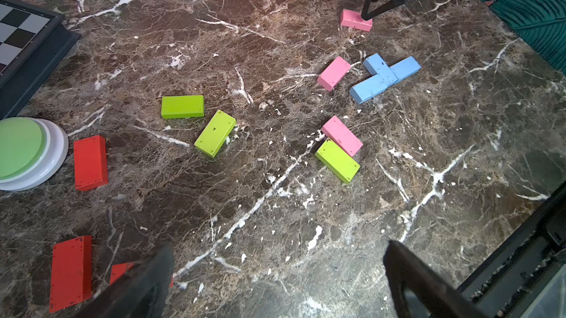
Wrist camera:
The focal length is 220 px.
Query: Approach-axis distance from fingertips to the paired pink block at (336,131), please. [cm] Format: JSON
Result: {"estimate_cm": 23.5}
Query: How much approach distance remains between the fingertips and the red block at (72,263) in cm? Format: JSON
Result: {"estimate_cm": 8.6}
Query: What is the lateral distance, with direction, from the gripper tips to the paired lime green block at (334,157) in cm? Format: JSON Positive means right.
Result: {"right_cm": 8.2}
